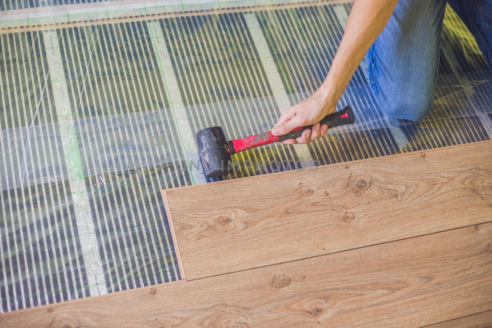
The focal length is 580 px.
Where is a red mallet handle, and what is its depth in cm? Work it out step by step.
Location: (292, 134)
Edge pixels: (229, 148), (353, 115)
Span in pixels = sqrt((353 - 229)^2 + (148 - 115)^2) = 128 px
Physical span: about 25.4 cm
Depth = focal length * physical span / span in pixels = 580 * 25.4 / 128 = 115.1 cm
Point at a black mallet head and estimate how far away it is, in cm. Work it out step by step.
Location: (213, 151)
Edge pixels: (209, 127), (218, 176)
Span in pixels = sqrt((218 - 209)^2 + (176 - 127)^2) = 50 px
Physical span: about 9.7 cm
Depth = focal length * physical span / span in pixels = 580 * 9.7 / 50 = 112.5 cm
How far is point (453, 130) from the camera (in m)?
1.307
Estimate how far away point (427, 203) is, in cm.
119.1
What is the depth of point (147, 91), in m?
1.250
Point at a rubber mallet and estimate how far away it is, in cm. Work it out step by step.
Location: (224, 149)
Edge pixels: (200, 156), (353, 115)
Span in pixels = sqrt((353 - 200)^2 + (156 - 115)^2) = 158 px
Physical span: about 30.9 cm
Depth = focal length * physical span / span in pixels = 580 * 30.9 / 158 = 113.4 cm
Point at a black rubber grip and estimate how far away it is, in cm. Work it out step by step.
Location: (327, 121)
Edge pixels: (280, 138), (353, 113)
Span in pixels = sqrt((353 - 280)^2 + (138 - 113)^2) = 77 px
Physical span: about 15.4 cm
Depth = focal length * physical span / span in pixels = 580 * 15.4 / 77 = 116.0 cm
